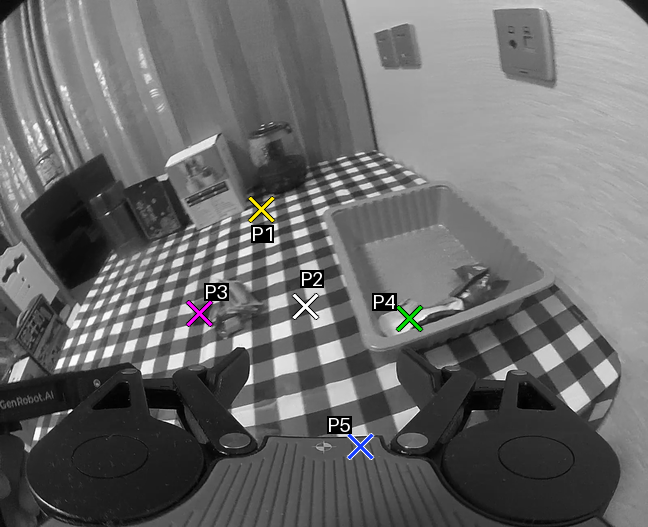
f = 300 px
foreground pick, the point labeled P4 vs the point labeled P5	the point labeled P5
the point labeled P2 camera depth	41.1 cm
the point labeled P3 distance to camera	44.0 cm
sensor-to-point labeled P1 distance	68.7 cm
